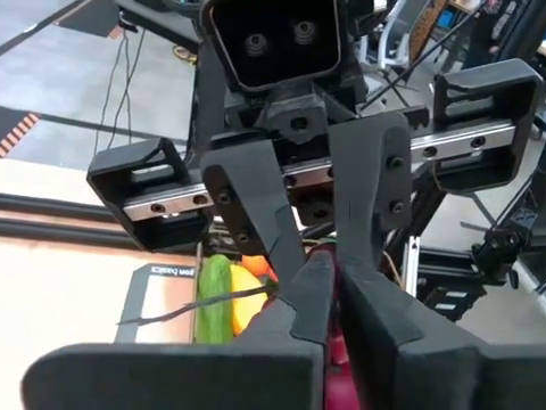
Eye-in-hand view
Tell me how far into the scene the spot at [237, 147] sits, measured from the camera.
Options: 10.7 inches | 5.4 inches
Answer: 5.4 inches
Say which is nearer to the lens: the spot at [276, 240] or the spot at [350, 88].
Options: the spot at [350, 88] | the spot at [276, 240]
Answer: the spot at [276, 240]
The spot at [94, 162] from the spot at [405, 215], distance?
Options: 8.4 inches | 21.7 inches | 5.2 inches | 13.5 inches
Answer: 5.2 inches
